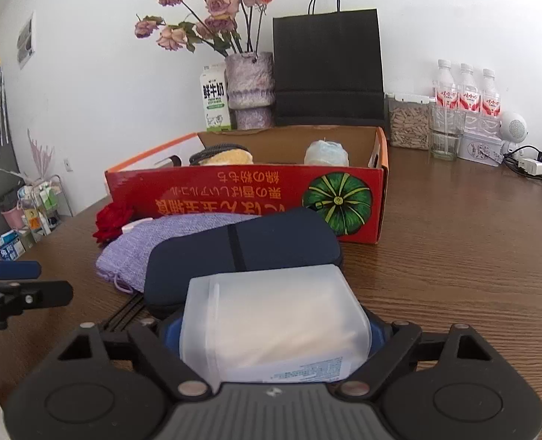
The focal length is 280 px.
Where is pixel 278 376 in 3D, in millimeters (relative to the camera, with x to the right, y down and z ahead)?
(3, 57, 90)

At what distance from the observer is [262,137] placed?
45.5 centimetres

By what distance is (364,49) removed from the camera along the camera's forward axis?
1.595 feet

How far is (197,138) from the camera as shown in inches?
19.23

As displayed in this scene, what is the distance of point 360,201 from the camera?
216 mm

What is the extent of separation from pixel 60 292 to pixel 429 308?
0.26 metres

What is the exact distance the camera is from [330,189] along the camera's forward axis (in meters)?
0.22

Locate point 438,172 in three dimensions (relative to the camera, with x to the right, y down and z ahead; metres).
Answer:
(0.286, -0.087, 0.406)

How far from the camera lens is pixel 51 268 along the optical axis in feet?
0.83

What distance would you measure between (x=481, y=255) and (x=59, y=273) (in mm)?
438

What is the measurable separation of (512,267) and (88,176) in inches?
64.18

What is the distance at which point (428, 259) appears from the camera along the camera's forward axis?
20.6cm

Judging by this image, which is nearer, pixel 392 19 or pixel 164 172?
pixel 164 172

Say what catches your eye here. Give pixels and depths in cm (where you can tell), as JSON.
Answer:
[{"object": "bench", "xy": [460, 271], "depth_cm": 18.6}, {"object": "frosted plastic box", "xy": [275, 327]}]

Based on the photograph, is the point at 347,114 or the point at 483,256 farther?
the point at 347,114

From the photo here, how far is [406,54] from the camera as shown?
53.5 centimetres

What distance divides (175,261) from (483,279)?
0.24 metres

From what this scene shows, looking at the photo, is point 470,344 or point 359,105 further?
point 359,105
